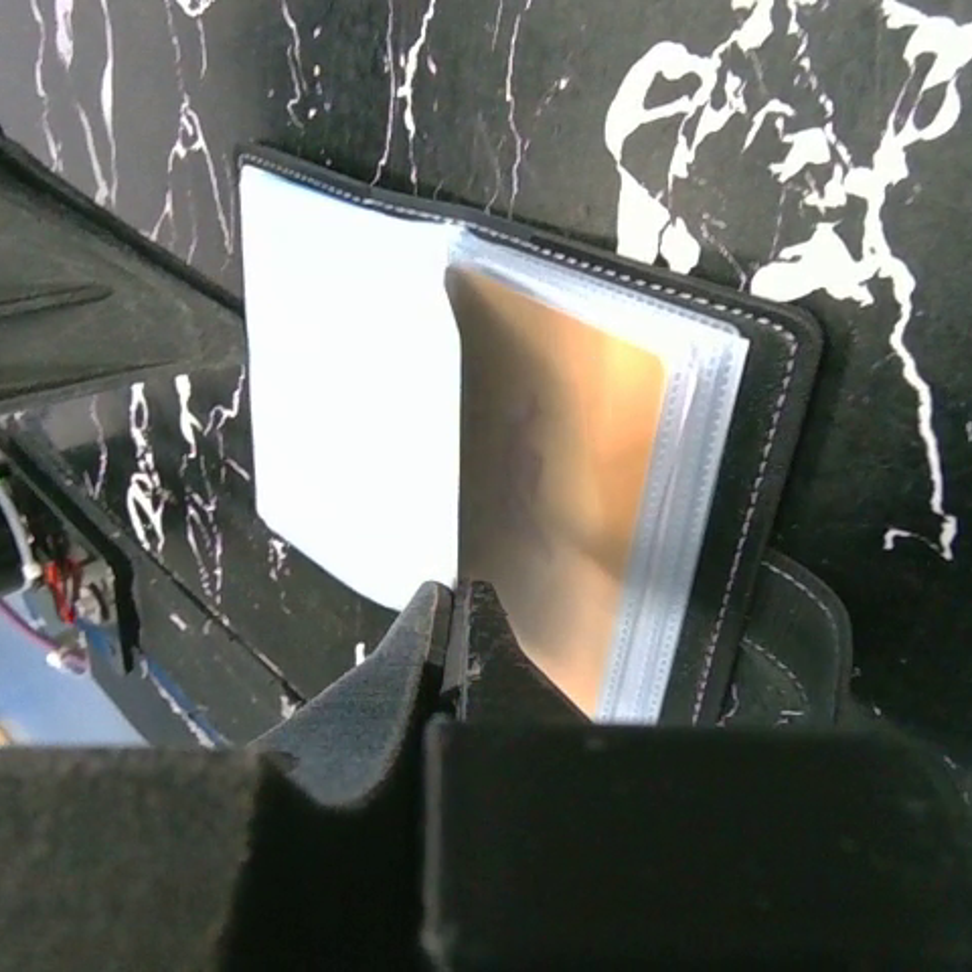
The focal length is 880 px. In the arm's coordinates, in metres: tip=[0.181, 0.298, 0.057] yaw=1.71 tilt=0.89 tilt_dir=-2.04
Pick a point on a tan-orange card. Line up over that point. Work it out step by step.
Tan-orange card: pixel (559, 383)
Going straight down, the gripper lands at: (586, 533)
Gap right in the picture ≈ -0.007 m
Gap up in the picture ≈ 0.028 m
Picture right, in the arm's axes = (cos(yaw), sin(yaw)) = (cos(1.71), sin(1.71)) = (-0.139, 0.990)
Picture up, in the arm's axes = (-sin(yaw), cos(yaw)) = (-0.990, -0.139)
Move = gap right × picture right + gap up × picture up = -0.007 × (-0.139, 0.990) + 0.028 × (-0.990, -0.139) = (-0.027, -0.011) m
New position = tip + move = (0.181, 0.298) + (-0.027, -0.011) = (0.154, 0.287) m
Distance to move = √((-0.027)² + (-0.011)²) = 0.029 m
Already lined up (within 0.02 m)? 0.029 ≥ 0.02, so no
